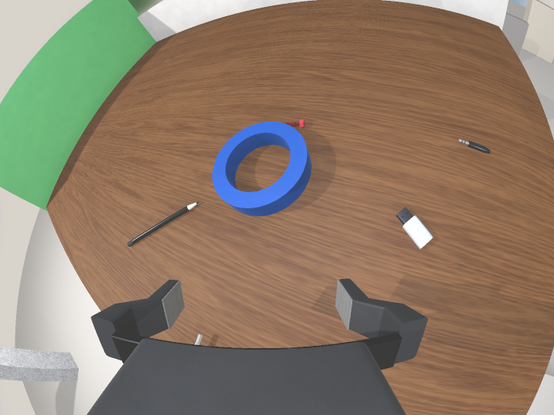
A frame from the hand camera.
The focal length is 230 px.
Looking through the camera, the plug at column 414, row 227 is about 177 mm away.
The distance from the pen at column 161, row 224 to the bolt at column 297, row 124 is 217 mm.
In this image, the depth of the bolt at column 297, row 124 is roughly 266 mm.
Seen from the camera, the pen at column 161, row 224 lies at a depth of 277 mm.
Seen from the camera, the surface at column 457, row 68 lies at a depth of 229 mm.
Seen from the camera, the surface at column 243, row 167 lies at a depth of 274 mm.
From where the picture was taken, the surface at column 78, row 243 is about 361 mm away.
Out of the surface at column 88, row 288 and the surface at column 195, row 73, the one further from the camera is the surface at column 195, row 73.
